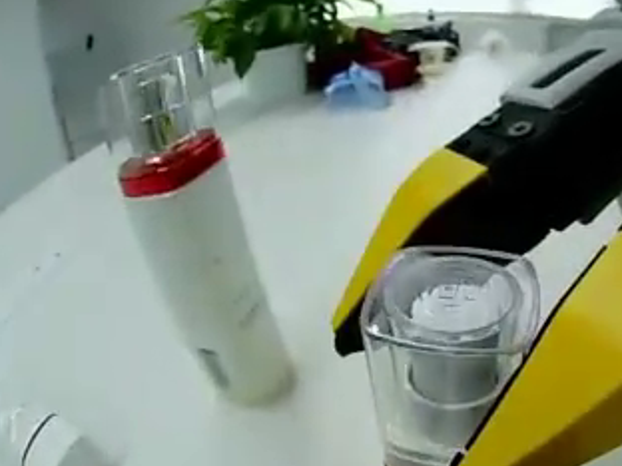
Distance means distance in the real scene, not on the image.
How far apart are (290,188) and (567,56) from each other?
0.362 meters

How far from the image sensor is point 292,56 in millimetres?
855

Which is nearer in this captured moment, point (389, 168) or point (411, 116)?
point (389, 168)

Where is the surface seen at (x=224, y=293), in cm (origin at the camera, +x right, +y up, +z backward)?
(-3.7, -2.4, -17.2)

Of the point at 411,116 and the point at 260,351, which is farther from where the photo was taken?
the point at 411,116

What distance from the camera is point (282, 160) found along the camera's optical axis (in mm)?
543

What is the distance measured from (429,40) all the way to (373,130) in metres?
0.880

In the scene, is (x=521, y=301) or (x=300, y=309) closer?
(x=521, y=301)

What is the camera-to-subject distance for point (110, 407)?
225 mm

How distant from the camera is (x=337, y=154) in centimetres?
52.2

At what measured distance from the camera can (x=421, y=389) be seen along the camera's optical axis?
2.45 inches

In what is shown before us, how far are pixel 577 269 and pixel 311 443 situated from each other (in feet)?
0.667

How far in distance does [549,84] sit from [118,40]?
10.179ft

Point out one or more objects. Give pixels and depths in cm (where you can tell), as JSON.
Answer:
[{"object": "red band", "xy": [172, 168]}, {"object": "potted plant", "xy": [282, 6], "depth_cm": 74.3}, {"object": "clear cap", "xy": [447, 335]}, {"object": "white table", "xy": [337, 184], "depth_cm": 43.4}, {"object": "white tube", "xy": [48, 449]}]

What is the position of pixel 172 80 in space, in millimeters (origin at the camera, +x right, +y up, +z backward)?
(-54, 56, -144)

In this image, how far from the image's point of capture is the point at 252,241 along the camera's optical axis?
36.2 centimetres

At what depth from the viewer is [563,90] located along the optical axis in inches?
3.41

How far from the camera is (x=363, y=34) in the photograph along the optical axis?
88.1 centimetres
